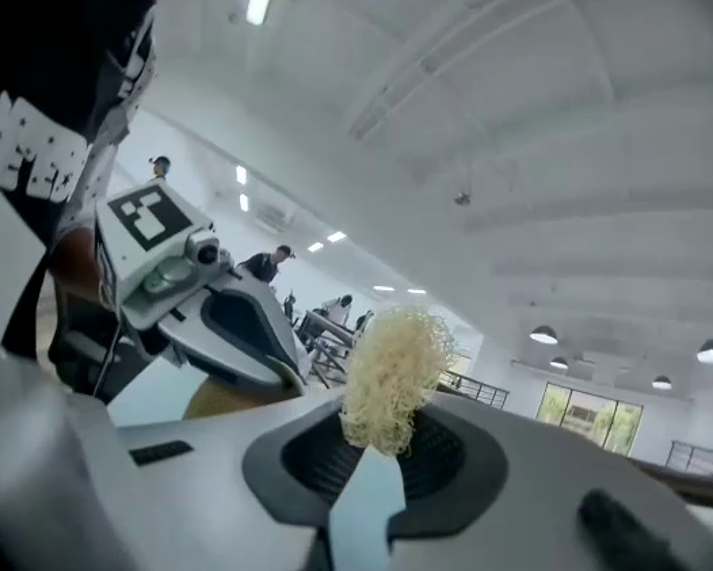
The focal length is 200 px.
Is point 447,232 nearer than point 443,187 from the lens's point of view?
No

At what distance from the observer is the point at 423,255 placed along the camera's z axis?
3673 millimetres

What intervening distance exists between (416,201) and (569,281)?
3544 millimetres

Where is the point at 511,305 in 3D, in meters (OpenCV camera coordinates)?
(4.184, 0.556, 4.661)

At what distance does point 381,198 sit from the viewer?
3165 millimetres

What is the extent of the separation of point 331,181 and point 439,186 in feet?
5.82

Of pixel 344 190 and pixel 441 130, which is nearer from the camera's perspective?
pixel 441 130

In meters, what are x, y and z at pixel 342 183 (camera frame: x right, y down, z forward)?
(-0.235, -1.533, 2.937)

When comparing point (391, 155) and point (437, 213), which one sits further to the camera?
point (437, 213)

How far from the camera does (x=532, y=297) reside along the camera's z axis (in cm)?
398.0

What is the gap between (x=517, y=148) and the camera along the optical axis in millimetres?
1777

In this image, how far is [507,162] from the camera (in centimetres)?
201.9

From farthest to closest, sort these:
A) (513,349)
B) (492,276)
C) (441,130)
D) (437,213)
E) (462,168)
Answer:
(513,349) > (492,276) > (437,213) > (462,168) > (441,130)

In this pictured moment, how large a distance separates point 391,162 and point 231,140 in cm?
241.0

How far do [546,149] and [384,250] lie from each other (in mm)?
2748

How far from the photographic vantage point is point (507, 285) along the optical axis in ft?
13.89

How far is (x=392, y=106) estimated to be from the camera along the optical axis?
6.472ft

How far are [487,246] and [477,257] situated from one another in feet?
1.20

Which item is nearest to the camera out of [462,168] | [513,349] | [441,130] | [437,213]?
[441,130]

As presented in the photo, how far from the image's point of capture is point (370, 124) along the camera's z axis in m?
2.35

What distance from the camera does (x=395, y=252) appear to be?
3515 mm

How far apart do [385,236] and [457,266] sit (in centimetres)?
175.5

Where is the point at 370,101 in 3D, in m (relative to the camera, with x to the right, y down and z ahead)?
(0.120, -2.270, 2.034)
